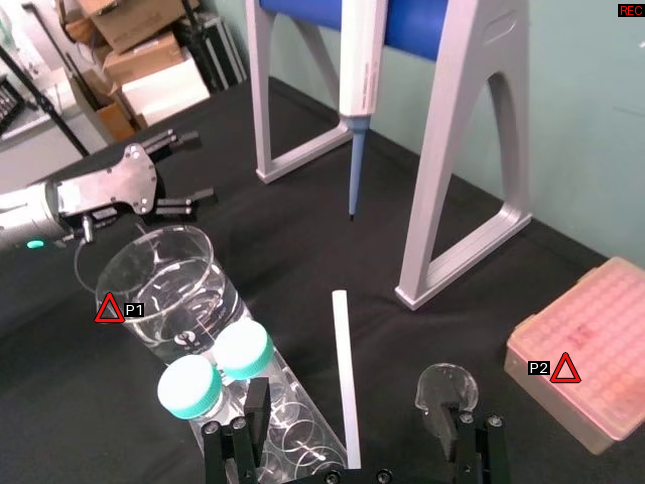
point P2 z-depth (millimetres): 258
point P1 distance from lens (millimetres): 295
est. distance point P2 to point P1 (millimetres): 323
